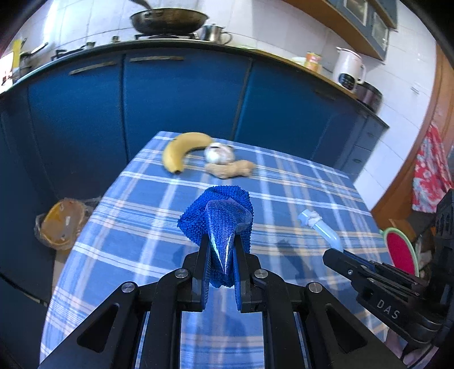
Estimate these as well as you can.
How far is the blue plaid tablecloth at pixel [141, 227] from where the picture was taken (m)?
0.204 m
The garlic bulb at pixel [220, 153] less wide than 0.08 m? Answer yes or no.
Yes
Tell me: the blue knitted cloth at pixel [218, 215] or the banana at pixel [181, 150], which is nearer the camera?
The blue knitted cloth
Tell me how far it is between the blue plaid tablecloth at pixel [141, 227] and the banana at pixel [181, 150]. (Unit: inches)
6.6 in
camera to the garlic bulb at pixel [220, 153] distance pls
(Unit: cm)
31.4 cm
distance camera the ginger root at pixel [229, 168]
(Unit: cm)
30.2 cm
